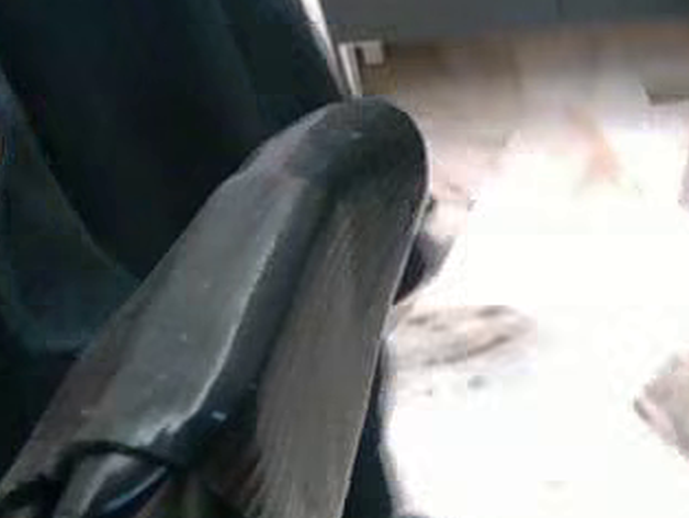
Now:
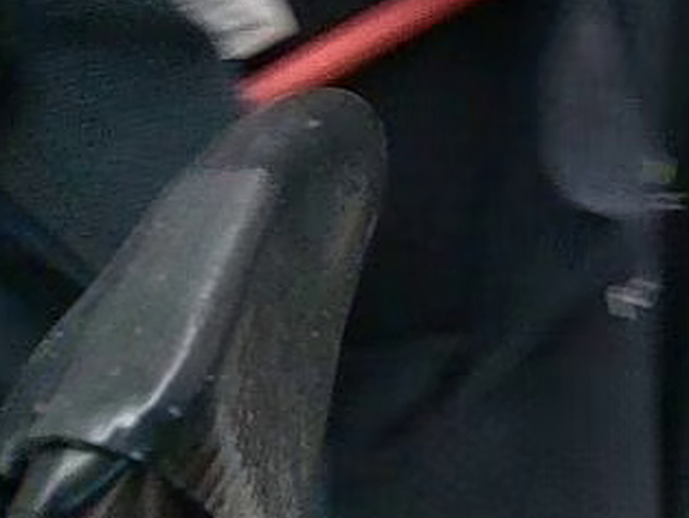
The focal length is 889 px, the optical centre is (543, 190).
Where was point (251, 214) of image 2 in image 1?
on the gripper
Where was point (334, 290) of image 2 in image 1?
on the gripper
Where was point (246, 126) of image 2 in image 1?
on the gripper
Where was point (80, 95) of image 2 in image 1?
out of view
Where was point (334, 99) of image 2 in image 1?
on the gripper
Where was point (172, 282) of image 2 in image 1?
on the gripper
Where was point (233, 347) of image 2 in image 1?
on the gripper
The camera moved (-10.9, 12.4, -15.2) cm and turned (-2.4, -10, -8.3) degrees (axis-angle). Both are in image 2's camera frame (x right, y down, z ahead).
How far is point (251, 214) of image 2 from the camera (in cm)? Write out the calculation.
Same point in image 1: it moves with the camera, so can't triangulate
Estimated depth ≈ 6.7 cm
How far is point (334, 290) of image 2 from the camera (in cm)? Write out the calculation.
Same point in image 1: it moves with the camera, so can't triangulate
Estimated depth ≈ 8.4 cm
